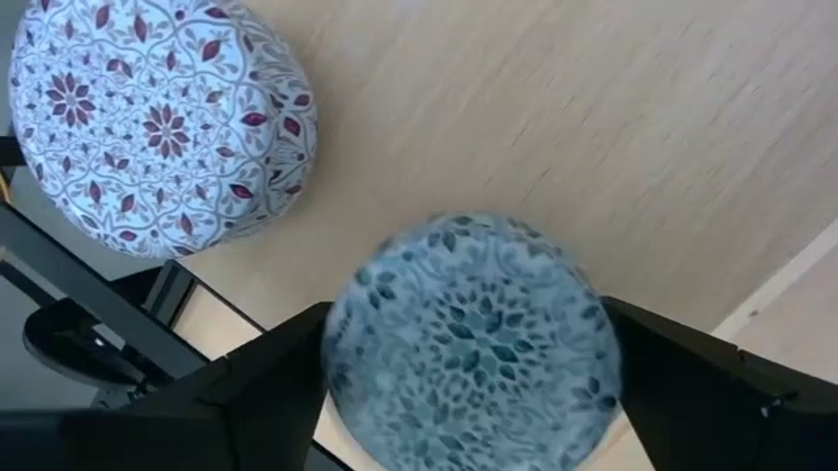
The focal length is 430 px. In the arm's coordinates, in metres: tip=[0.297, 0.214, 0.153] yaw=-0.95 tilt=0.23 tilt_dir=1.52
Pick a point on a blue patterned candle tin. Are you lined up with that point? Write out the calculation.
Blue patterned candle tin: at (473, 343)
Where the gripper would land: (461, 313)
Offset right in the image ≈ 0.005 m
Offset up in the image ≈ 0.009 m (measured parallel to the ground, though from here the point appears below the landing spot)
Image right, in the arm's axes = (cos(yaw), sin(yaw)) = (cos(-0.95), sin(-0.95)) = (0.582, -0.813)
Image up, in the arm's axes = (-sin(yaw), cos(yaw)) = (0.813, 0.582)
Move = offset right × image right + offset up × image up = 0.005 × (0.582, -0.813) + 0.009 × (0.813, 0.582) = (0.010, 0.001) m
Target = tip + move = (0.297, 0.214) + (0.010, 0.001) = (0.307, 0.215) m
Length of the move = √(0.010² + 0.001²) = 0.010 m
Lined up (within 0.02 m)? 0.010 < 0.02, so yes
